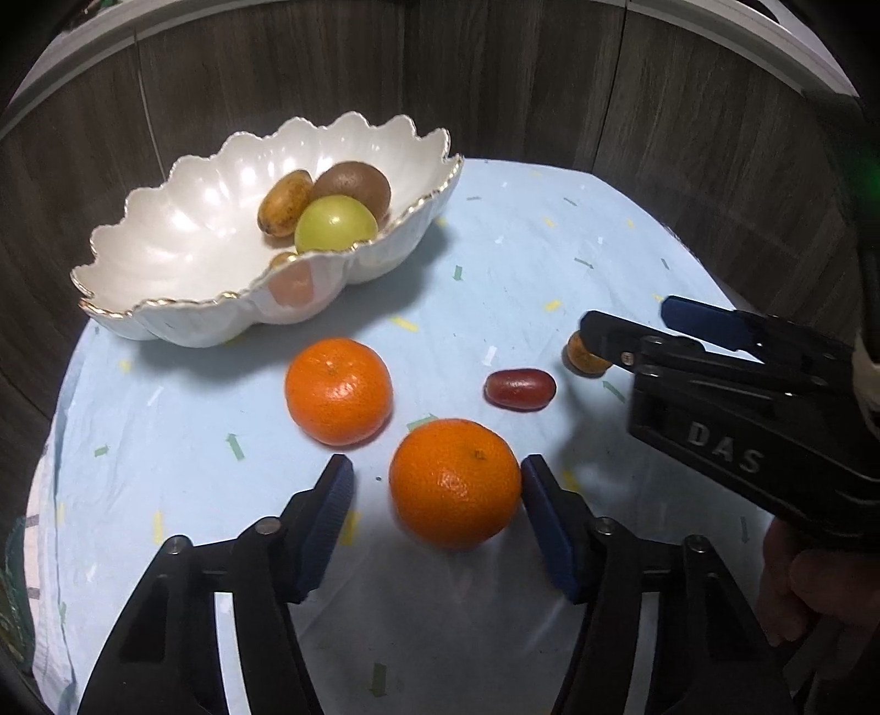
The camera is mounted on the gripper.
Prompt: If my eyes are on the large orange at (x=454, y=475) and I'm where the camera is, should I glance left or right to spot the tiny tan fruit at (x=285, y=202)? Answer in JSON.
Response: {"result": "left"}

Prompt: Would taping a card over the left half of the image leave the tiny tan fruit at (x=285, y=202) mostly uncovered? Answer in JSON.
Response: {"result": "no"}

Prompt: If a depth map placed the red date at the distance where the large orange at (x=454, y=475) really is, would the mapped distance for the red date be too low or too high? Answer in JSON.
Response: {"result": "too low"}

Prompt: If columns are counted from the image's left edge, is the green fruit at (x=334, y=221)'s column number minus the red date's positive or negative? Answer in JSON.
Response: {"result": "negative"}

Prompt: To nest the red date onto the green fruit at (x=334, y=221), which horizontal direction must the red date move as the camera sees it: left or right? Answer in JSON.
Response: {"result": "left"}

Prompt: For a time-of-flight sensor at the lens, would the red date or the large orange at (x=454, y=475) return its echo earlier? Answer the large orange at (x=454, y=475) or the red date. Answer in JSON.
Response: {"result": "the large orange"}

